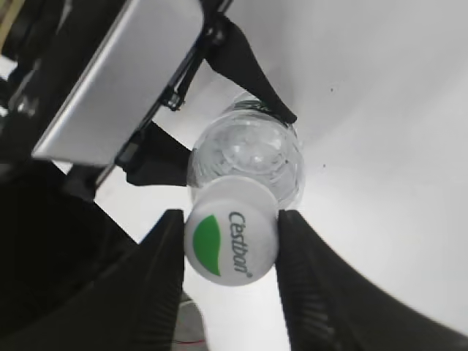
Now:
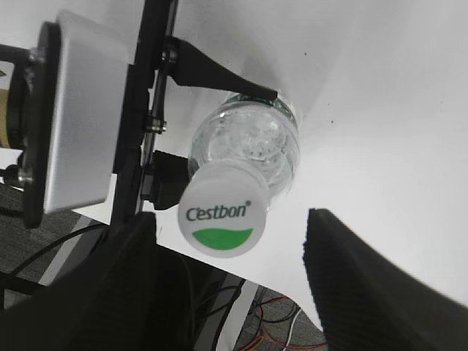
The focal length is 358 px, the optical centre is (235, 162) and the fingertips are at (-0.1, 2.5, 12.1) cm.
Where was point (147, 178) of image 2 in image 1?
[132, 145]
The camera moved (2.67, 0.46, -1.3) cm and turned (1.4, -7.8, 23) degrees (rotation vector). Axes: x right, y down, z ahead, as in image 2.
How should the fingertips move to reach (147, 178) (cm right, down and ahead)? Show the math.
In image 1: (132, 145)
Lens distortion: small
Corrected for the turn = (132, 145) rotated by (-1.4, 7.8, -23) degrees = (185, 185)
Parallax in x = 185 - 147 = 38 px
Pixels from centre = 185 - 235 = -50 px
Depth = (focal length * move right - pixels from centre * move ahead) / parallax = (358 * 2.67 - (-50) * (-1.3)) / 38 = (955.86 - 65) / 38 = 890.86 / 38 = 23.4 cm
Right of the camera = (x - centre x) * depth / focal length = (147 - 235) * 23.4 / 358 = -5.8 cm
Down from the camera = (y - centre y) * depth / focal length = (178 - 162) * 23.4 / 358 = 1.0 cm
From the fingertips = (right, down, depth) - fingertips = (-5.8, 1.0, 23.4) - (-0.1, 2.5, 12.1) = (-5.7, -1.5, 11.3) cm
Between the fingers? no
